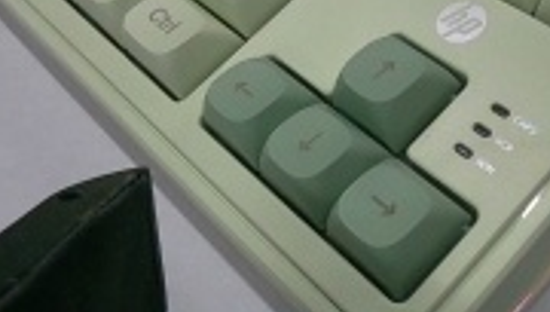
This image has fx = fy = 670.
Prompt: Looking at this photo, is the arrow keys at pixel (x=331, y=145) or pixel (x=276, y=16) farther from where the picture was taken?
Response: Pixel (x=276, y=16)

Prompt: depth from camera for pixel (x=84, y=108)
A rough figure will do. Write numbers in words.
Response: Eighteen centimetres

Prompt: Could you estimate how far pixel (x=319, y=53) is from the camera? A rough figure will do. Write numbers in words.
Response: Thirteen centimetres

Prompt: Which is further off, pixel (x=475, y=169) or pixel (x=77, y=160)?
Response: Pixel (x=77, y=160)

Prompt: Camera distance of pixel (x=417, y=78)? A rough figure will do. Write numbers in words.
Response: Twelve centimetres

